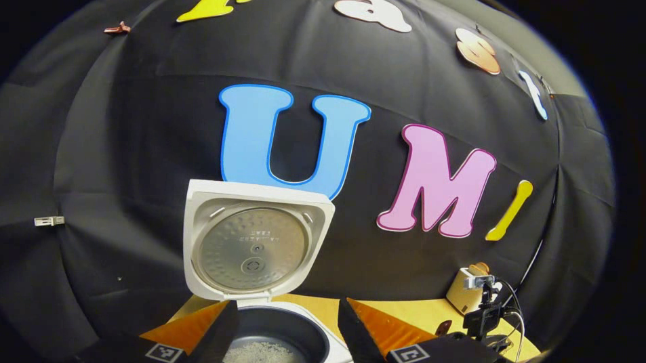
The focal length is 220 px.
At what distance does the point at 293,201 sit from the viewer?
0.32 metres

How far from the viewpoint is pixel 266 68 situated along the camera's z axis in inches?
16.91

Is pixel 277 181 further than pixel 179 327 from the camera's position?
Yes

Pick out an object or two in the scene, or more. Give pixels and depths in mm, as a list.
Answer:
- opened rice cooker (263, 281): 357 mm

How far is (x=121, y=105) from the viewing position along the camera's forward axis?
37.3 centimetres

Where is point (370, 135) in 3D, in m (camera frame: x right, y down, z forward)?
(0.112, -0.123, 0.486)

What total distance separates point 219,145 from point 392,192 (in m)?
0.43

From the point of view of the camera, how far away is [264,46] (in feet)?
1.38

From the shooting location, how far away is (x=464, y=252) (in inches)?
24.33

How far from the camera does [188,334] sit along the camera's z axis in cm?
6.7

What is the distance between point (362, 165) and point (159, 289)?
0.77m

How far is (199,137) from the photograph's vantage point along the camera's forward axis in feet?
1.43

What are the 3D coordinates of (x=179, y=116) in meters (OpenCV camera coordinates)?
(-0.330, -0.189, 0.417)

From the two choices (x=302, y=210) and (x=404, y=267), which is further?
(x=404, y=267)

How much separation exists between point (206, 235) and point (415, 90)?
0.58 metres

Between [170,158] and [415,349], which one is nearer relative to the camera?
[415,349]

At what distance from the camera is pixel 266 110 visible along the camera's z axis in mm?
442

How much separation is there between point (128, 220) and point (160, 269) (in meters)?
0.21
